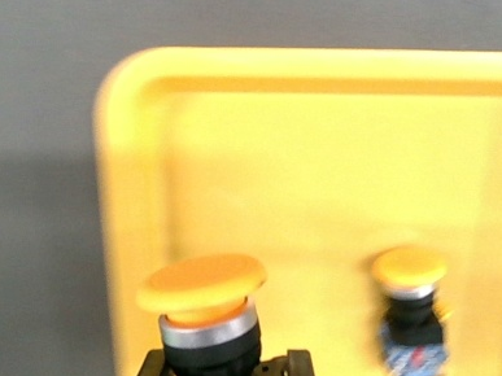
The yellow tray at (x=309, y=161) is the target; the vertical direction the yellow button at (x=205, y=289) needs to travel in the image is up.
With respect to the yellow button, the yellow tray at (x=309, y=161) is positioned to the right in the frame.
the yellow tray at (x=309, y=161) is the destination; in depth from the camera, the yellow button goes farther
